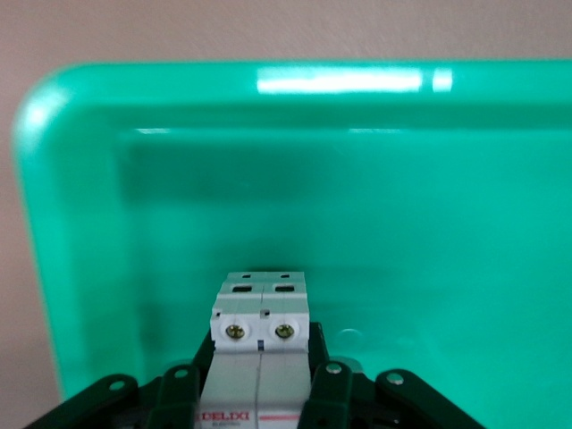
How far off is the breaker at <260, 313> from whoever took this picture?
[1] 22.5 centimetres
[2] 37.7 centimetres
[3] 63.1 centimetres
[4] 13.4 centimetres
[4]
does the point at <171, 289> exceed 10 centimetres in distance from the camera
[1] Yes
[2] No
[1]
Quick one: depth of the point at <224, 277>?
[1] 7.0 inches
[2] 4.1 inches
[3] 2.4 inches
[1]
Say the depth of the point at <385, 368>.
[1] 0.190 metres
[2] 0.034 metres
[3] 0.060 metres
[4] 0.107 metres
[1]
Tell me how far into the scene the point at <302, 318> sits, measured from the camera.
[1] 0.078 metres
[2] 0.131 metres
[2]
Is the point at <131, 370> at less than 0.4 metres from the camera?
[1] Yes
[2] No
[1]
